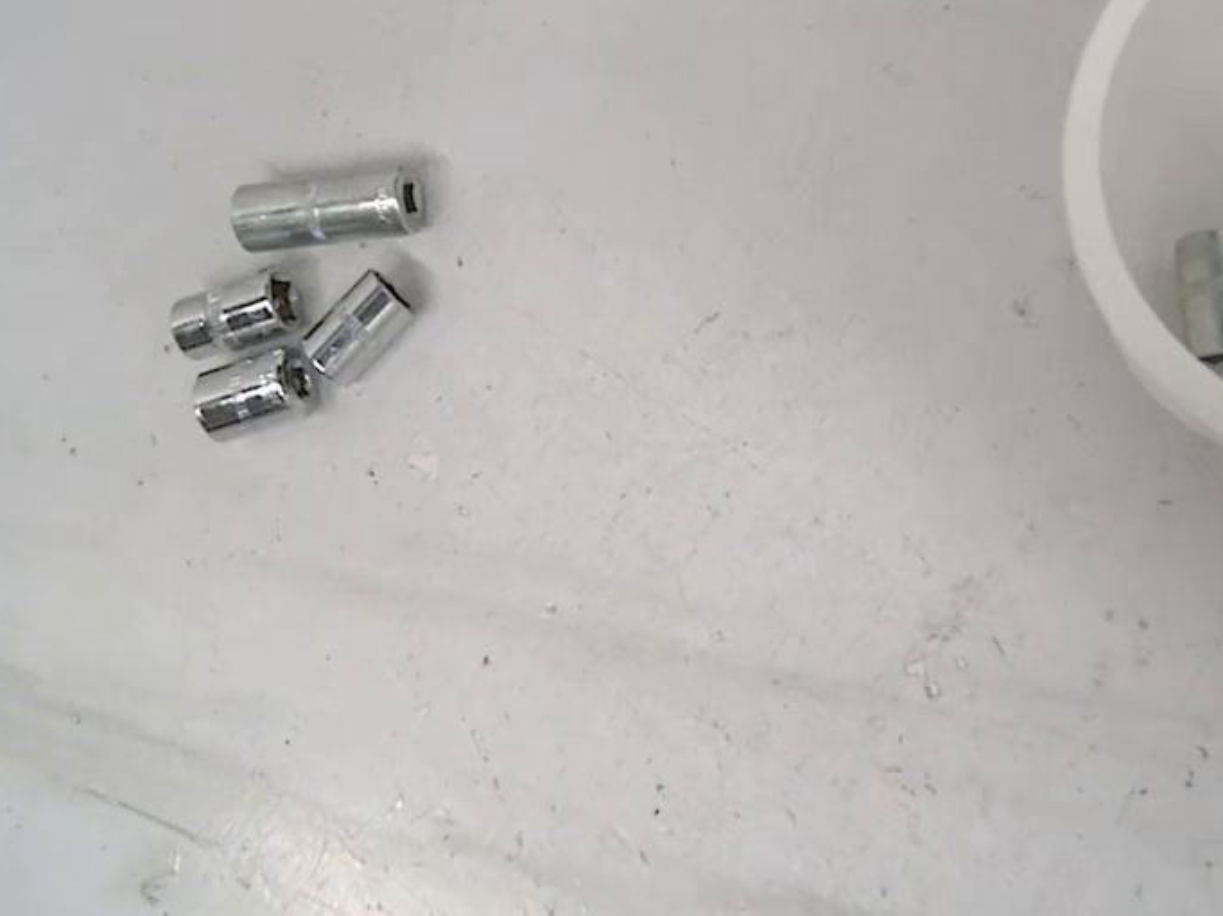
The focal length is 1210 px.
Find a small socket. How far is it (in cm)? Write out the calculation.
Location: (250, 307)
Opposite edges: (172, 338), (294, 296)
Size in pixels = √((294 − 172)² + (338 − 296)²) = 129 px
Physical size ≈ 3.3 cm
Depth = focal length × physical size / size in pixels = 1210 × 3.3 / 129 = 31.0 cm
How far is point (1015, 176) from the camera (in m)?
0.271
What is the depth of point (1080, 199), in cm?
20.2
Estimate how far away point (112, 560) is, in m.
0.315
